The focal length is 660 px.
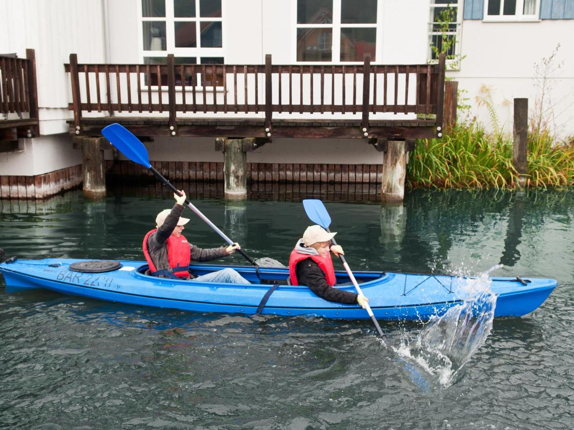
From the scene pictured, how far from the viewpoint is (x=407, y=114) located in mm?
11476

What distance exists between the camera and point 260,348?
585 centimetres

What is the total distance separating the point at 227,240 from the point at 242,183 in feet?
14.2

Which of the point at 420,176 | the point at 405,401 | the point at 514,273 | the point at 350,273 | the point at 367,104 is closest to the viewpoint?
the point at 405,401

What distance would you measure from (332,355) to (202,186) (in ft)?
26.8

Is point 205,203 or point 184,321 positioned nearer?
point 184,321

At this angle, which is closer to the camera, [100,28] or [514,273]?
[514,273]

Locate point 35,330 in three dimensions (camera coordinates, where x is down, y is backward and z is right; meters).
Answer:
(1.08, -6.18, -2.36)

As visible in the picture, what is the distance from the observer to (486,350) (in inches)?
229

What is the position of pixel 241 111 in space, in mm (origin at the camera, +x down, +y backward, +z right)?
(-1752, -11089, -760)

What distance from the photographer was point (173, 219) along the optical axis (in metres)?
6.65

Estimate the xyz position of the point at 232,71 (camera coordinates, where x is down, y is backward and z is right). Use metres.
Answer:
(-2.42, -11.07, -0.92)

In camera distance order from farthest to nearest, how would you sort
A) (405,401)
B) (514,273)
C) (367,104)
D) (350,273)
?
1. (367,104)
2. (514,273)
3. (350,273)
4. (405,401)

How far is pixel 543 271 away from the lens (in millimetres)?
8042

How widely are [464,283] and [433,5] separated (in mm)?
10606

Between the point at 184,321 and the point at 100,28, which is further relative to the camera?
the point at 100,28

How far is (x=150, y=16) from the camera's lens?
1257 centimetres

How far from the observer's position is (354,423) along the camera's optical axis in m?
4.67

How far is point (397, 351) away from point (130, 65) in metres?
7.50

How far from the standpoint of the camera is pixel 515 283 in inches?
254

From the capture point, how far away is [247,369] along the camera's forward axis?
5.45m

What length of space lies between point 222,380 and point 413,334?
194 cm

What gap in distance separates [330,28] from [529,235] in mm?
5214
